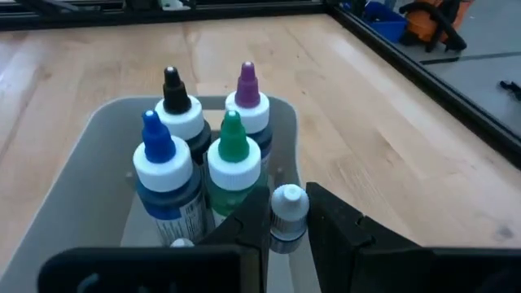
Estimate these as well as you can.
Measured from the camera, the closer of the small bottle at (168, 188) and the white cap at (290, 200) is the white cap.
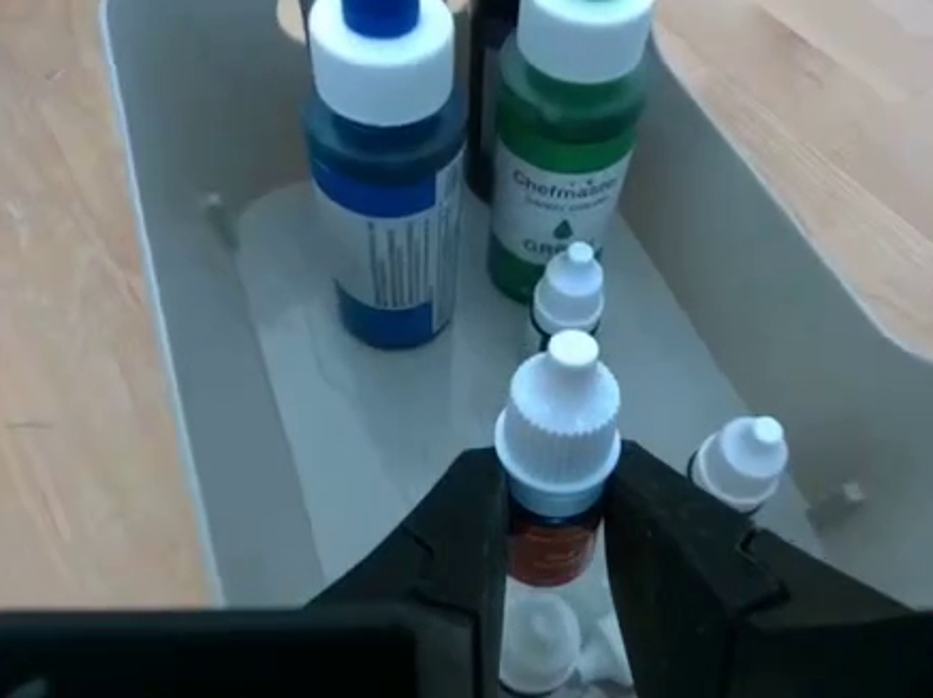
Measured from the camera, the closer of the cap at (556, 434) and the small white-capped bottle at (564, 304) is the cap.
